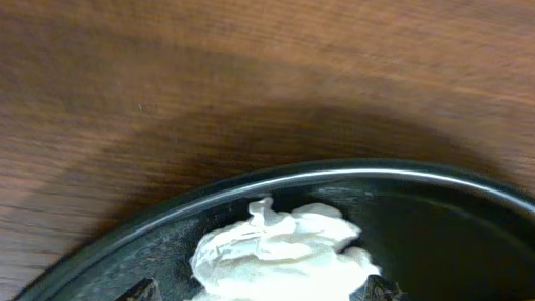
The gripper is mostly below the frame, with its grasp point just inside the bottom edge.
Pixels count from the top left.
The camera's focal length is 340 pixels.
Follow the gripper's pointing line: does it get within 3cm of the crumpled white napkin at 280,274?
Yep.
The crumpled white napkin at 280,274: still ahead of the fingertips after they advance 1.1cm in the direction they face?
Yep.
